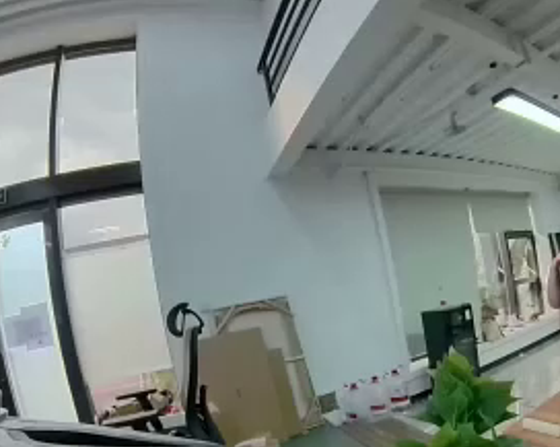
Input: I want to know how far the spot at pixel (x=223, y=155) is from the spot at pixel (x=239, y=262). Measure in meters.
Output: 1.030 m
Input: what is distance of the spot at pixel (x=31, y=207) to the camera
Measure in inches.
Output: 105.9 in
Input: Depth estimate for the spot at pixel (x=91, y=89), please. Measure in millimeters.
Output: 3108 mm
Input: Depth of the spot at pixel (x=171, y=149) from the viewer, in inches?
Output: 114.9 in
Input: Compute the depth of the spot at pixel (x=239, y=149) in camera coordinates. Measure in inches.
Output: 121.7 in
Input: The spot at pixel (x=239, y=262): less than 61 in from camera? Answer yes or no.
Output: no
